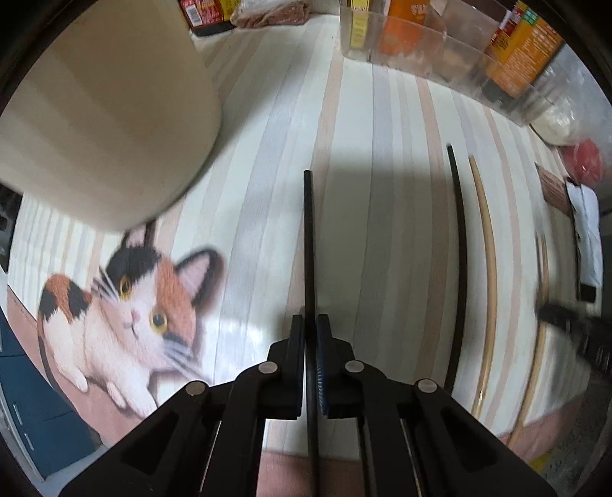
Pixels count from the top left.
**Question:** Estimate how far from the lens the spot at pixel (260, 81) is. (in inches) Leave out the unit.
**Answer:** 6.2

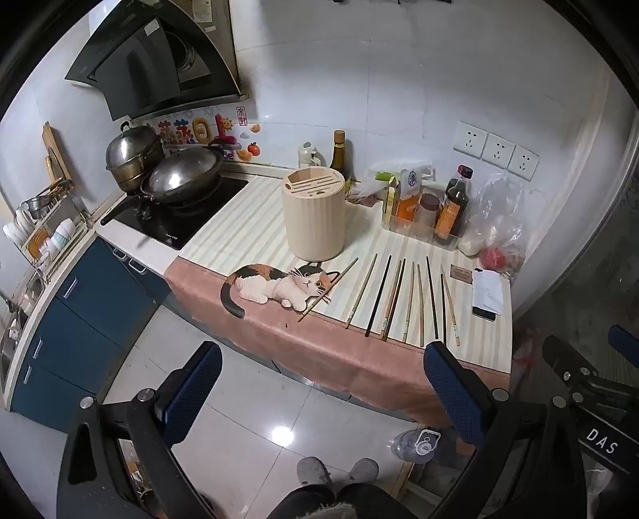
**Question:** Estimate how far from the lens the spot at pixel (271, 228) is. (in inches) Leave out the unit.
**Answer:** 28.2

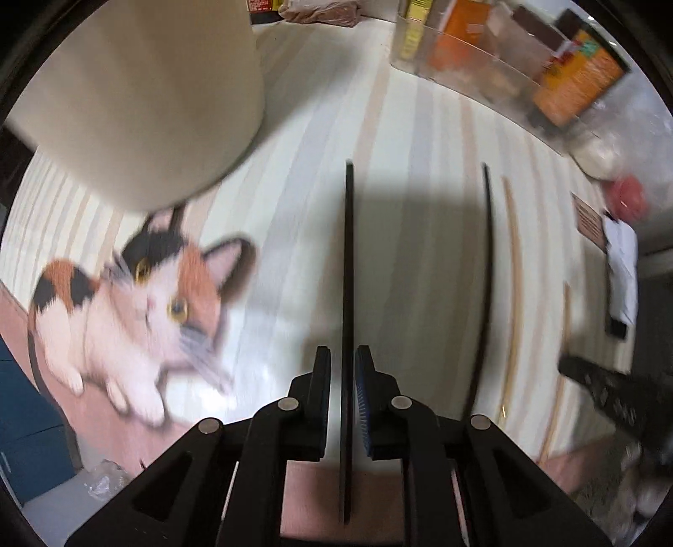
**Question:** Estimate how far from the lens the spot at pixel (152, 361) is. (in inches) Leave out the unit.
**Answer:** 5.1

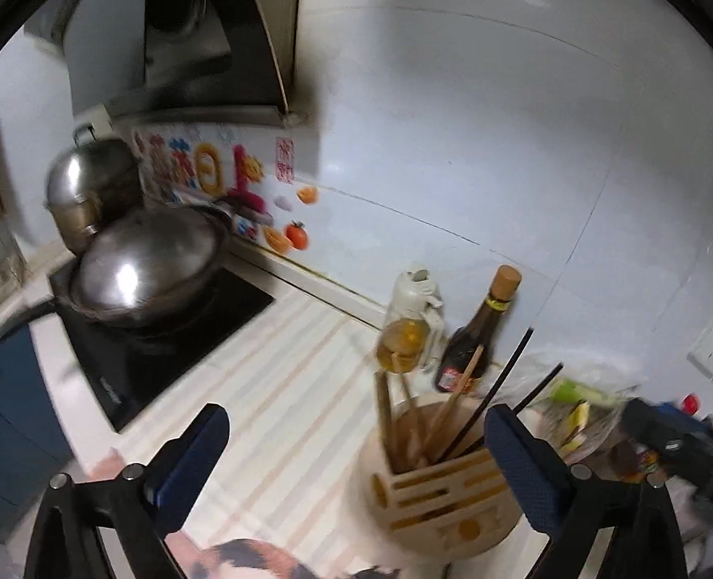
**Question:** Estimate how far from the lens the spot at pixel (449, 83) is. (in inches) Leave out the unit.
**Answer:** 11.5

